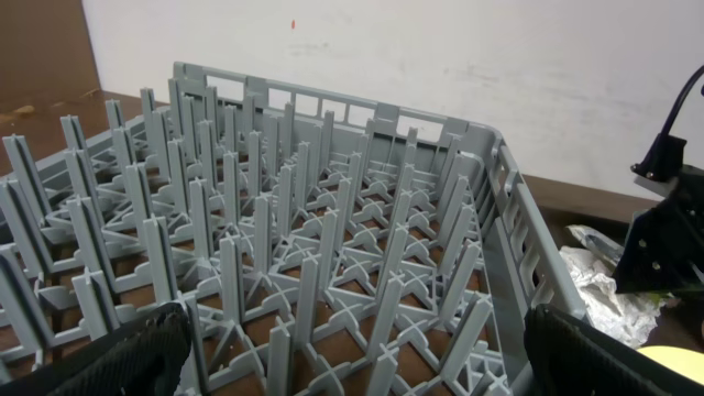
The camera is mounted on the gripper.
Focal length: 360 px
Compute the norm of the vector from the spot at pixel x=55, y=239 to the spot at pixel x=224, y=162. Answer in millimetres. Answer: Approximately 156 mm
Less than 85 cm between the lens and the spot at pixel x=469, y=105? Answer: Yes
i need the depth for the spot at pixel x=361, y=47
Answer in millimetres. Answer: Approximately 542 mm
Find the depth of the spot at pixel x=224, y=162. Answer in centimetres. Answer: Approximately 33.5 cm
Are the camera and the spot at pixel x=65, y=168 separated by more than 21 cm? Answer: Yes
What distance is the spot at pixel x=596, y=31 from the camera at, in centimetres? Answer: Approximately 48.9 cm
